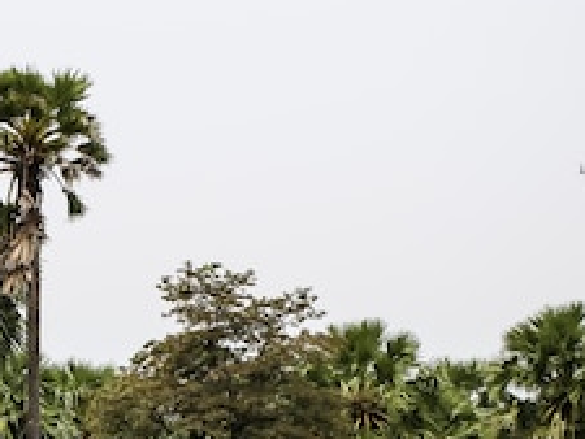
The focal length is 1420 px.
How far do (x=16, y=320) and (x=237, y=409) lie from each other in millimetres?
8712

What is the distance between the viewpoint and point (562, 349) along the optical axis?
48848 mm

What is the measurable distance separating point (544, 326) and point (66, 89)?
1935 centimetres

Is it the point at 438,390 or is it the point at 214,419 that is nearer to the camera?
the point at 214,419

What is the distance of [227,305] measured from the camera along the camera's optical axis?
45.1 meters

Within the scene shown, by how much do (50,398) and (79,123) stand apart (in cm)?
2187

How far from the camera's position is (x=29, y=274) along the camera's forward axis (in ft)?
124

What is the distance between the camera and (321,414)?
148ft

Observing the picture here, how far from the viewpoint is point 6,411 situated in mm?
51165

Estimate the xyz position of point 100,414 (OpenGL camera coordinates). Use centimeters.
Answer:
(-605, -616, -4442)

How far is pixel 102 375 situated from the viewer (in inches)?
2483

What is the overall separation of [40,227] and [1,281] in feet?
6.05

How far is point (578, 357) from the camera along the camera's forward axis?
48799mm

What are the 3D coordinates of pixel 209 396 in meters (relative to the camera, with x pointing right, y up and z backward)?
(-2.60, -5.55, -44.52)

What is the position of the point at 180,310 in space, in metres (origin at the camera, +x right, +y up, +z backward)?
(-3.56, -2.90, -45.27)

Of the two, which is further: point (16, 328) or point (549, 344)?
point (549, 344)

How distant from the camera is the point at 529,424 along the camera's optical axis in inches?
1946

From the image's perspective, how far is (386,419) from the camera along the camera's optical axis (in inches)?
2050

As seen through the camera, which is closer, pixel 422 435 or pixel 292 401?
pixel 292 401

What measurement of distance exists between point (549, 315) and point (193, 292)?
1230cm

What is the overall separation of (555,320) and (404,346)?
7.47 meters
